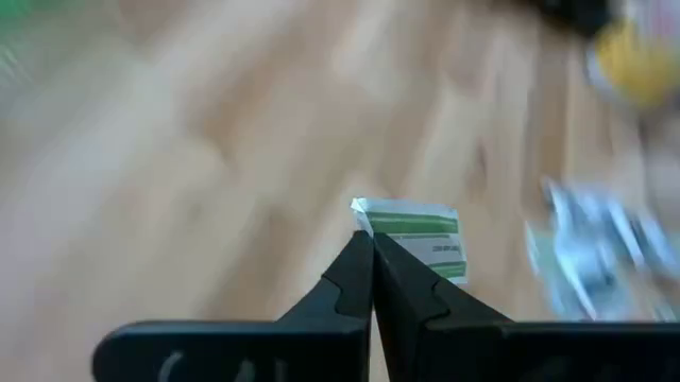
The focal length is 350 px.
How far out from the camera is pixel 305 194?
0.776ft

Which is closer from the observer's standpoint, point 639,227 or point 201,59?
point 201,59

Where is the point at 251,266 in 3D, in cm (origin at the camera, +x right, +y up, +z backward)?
(-5.4, -4.4, -20.5)

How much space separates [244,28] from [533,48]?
322 millimetres

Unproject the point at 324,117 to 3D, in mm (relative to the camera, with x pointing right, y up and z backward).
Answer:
(-14, 61, -272)

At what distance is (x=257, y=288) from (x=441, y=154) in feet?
0.588

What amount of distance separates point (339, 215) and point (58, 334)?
16.3 centimetres

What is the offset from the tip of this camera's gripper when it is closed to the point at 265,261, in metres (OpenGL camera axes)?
(-0.057, -0.022, -0.100)

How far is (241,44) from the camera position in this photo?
285mm

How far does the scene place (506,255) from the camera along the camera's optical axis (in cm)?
25.6

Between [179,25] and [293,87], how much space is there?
0.347 ft

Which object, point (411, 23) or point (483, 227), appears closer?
point (483, 227)

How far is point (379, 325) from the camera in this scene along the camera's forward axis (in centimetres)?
8.9

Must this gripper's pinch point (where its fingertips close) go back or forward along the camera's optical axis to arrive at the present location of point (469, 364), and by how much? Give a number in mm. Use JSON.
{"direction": "back", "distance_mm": 65}

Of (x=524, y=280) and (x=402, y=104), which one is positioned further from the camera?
(x=402, y=104)

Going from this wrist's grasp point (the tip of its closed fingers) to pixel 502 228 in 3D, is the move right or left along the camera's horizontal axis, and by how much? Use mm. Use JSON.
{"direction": "right", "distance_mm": 114}

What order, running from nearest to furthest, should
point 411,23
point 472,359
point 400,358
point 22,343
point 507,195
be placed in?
point 472,359
point 400,358
point 22,343
point 507,195
point 411,23

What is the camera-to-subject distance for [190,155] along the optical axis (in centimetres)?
22.8

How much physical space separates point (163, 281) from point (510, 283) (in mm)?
228

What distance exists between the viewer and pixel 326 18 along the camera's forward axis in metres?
0.326

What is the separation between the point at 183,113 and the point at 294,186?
0.095 meters

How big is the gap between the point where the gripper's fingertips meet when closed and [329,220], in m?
0.124

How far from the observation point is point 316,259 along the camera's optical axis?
0.715 feet

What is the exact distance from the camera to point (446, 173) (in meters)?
0.277

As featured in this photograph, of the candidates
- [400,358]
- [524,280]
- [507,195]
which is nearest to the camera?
[400,358]

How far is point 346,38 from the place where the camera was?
12.61 inches

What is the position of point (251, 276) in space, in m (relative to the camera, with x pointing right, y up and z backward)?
(-0.054, -0.049, -0.203)
